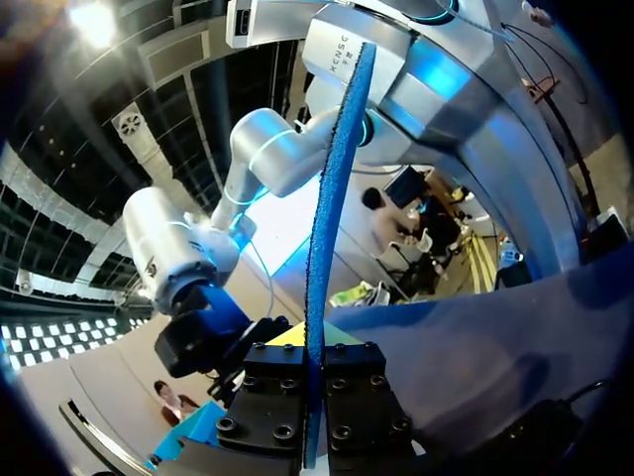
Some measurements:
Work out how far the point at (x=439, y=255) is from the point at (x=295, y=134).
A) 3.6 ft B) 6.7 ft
B)
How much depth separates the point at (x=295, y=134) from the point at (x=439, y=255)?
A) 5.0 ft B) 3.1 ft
A)
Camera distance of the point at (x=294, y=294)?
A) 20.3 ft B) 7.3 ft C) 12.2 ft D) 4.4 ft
B)
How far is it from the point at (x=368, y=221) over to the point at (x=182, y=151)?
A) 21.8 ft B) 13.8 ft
B)
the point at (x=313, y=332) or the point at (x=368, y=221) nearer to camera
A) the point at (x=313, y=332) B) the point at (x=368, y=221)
A)
